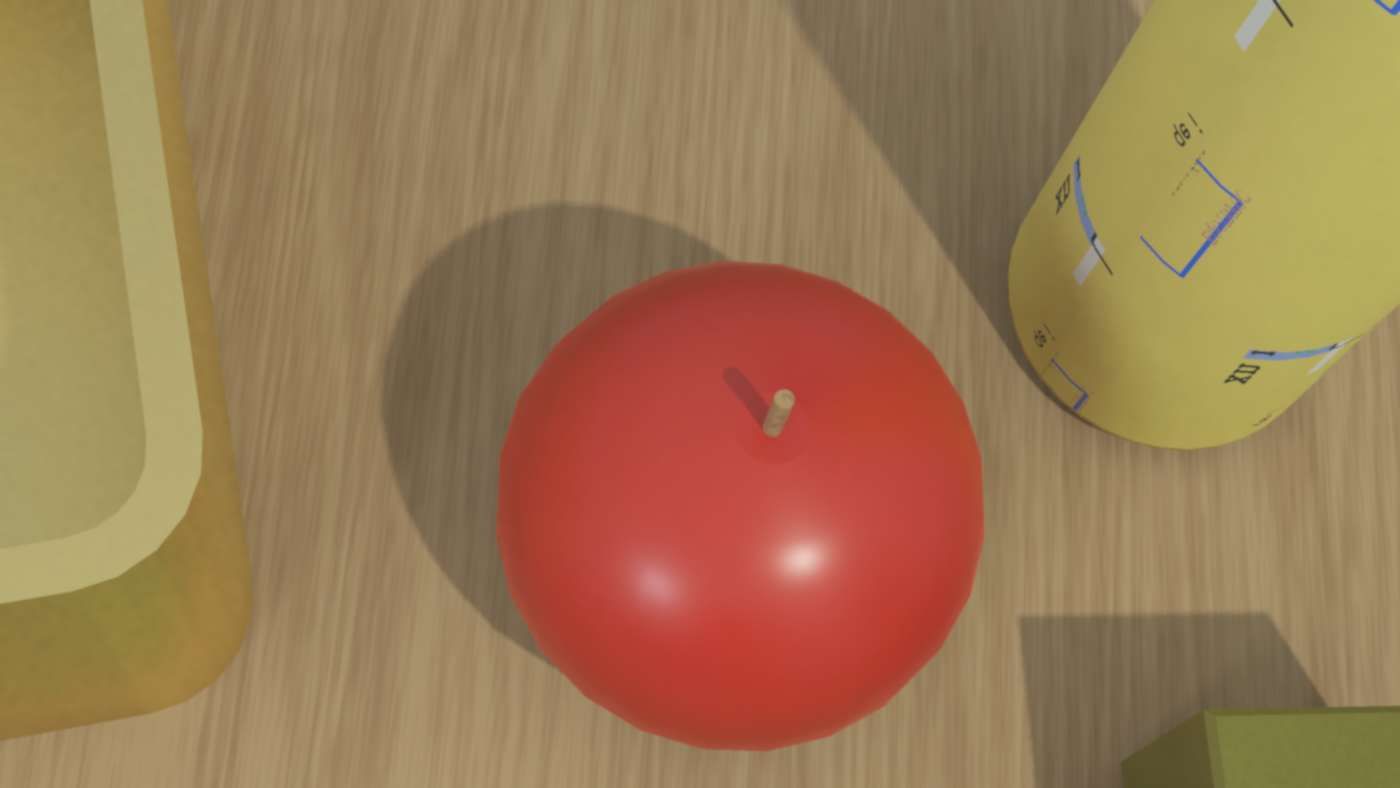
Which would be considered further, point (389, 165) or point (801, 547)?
point (389, 165)

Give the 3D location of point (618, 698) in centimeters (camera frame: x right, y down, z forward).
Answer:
(-1.1, 4.0, 27.0)

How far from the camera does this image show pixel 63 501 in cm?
30.5

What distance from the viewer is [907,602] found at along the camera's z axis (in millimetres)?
263

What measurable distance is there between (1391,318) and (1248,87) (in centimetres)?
11.8

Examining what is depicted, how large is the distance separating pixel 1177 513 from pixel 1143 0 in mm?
96

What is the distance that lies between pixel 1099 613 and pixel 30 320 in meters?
0.17

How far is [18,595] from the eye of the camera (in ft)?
0.77

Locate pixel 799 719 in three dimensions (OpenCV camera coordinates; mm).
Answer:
(13, 43, 268)

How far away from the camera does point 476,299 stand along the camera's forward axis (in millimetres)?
328

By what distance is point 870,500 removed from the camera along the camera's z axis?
0.26 metres

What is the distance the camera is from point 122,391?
1.025 ft

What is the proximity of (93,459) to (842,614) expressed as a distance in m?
0.12

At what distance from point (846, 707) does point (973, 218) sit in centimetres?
10.6

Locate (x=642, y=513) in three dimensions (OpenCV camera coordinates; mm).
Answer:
(-7, 15, 256)

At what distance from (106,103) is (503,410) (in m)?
0.09

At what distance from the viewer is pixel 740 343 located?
26.3 centimetres

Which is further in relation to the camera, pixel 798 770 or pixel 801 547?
pixel 798 770

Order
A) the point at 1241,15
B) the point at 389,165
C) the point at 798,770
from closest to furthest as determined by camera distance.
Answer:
the point at 1241,15 < the point at 798,770 < the point at 389,165

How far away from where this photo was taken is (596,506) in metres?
0.26

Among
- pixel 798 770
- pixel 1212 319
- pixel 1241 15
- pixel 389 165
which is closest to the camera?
pixel 1241 15

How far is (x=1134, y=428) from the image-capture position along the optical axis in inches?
12.69

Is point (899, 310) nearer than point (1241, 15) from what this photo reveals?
No
